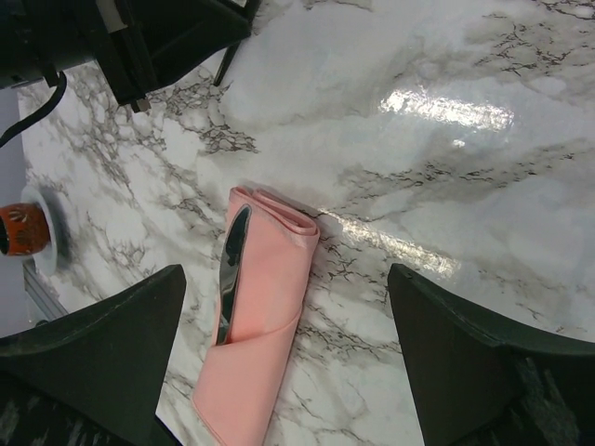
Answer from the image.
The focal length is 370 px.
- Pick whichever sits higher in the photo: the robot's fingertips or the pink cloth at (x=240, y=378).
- The robot's fingertips.
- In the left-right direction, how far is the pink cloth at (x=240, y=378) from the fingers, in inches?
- 1.7 in left.
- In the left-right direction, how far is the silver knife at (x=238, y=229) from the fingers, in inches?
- 1.6 in left.
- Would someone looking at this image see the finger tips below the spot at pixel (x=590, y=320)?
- No.
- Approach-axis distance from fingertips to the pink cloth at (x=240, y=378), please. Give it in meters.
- 0.017 m.
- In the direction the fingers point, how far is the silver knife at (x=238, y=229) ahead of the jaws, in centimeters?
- 9.7 cm.
